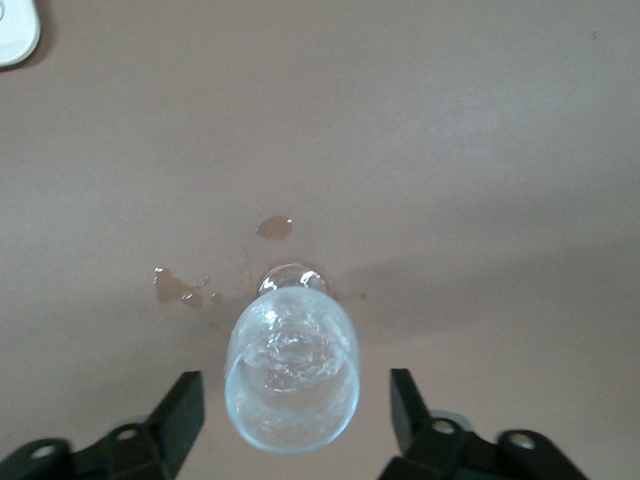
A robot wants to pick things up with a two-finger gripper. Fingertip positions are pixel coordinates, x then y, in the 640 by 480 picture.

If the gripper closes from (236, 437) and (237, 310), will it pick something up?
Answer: Yes

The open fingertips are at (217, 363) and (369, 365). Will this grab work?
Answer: Yes

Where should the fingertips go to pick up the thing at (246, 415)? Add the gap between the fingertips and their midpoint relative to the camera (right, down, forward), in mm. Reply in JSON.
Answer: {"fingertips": [[216, 356], [367, 366]], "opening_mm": 90, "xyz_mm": [-17, 71, 230]}

